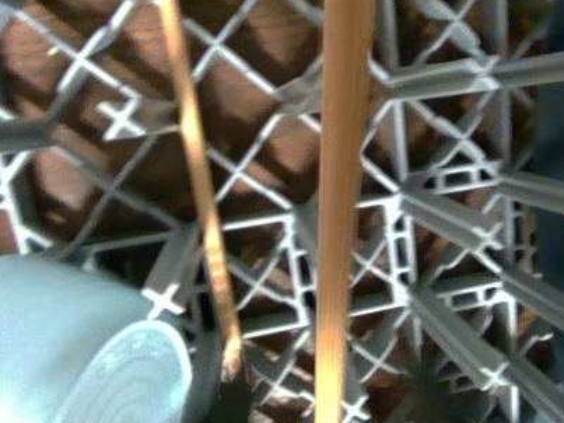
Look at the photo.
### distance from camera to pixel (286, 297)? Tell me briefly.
Around 8.6in.

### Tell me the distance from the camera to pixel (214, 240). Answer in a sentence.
It's 8.2in away.

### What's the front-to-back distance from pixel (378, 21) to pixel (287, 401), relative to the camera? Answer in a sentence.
Pixel (287, 401) is farther by 1.8in.

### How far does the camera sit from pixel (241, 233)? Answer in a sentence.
The depth is 8.8in.

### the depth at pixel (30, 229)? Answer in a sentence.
That's 8.3in.

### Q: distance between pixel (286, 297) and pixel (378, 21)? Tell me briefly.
Around 5.3in, point to point.

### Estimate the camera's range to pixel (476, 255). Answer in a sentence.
It's 9.0in away.

